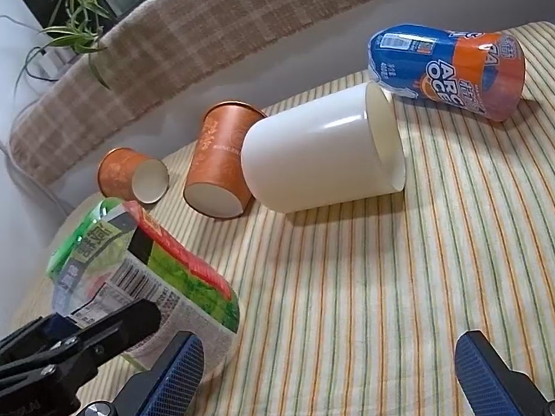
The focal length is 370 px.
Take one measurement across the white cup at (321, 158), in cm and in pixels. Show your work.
Actual size ≈ 6.6 cm
Opposite edges: (310, 101), (331, 203)
Size in pixels = √((331 − 310)² + (203 − 101)²) = 104 px
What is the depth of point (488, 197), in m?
0.21
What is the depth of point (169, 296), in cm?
18.1
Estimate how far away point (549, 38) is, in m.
0.29
